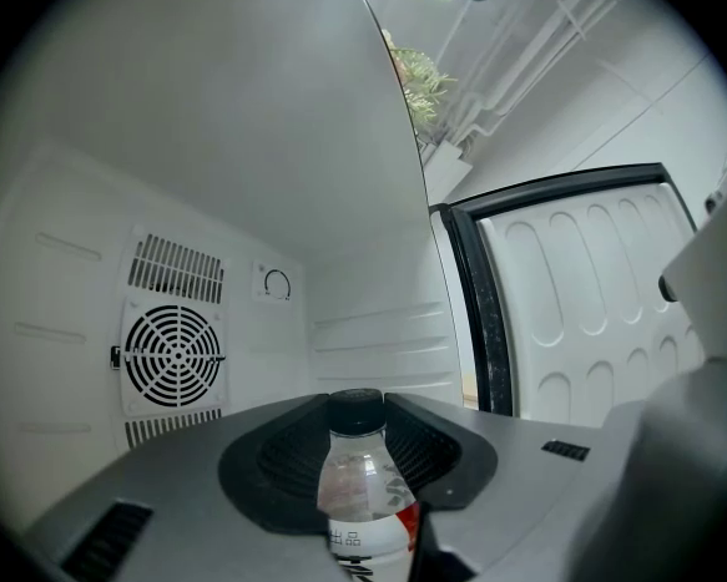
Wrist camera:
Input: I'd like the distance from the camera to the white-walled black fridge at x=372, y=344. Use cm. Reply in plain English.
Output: I'd say 22.7 centimetres.
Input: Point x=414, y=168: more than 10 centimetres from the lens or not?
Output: Yes.
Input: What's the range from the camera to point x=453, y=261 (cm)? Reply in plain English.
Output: Depth: 21.7 centimetres.
